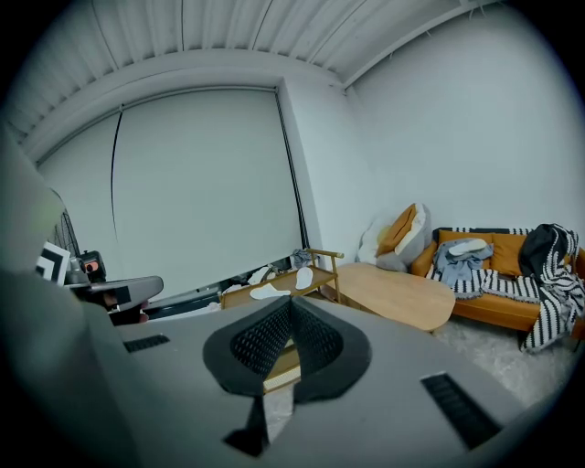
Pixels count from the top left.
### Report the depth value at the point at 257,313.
About 78 millimetres

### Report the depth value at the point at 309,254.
About 1249 millimetres

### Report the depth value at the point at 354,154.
About 1425 millimetres

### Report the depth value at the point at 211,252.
About 1007 millimetres

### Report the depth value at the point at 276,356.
About 81 millimetres

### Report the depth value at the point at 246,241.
About 1163 millimetres

